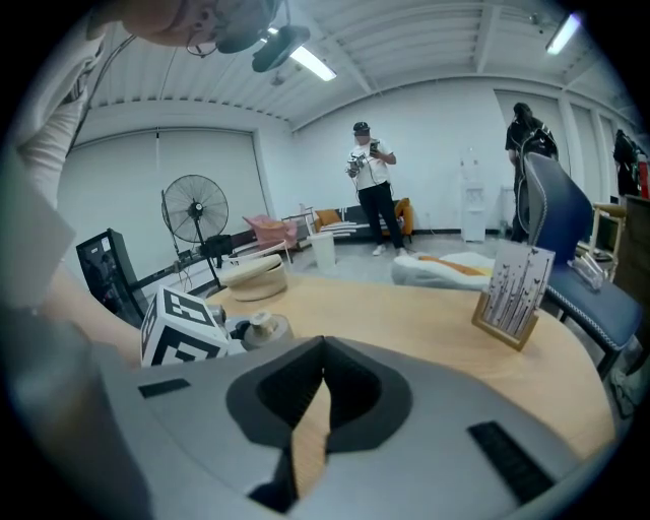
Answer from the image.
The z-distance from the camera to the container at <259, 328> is 19.9 cm.
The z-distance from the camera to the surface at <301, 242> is 314.4 cm.
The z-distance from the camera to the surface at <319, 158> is 305.1 cm.
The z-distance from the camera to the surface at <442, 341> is 21.2 cm.
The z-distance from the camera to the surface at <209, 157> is 193.5 cm.
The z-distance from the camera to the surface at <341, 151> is 278.2 cm.
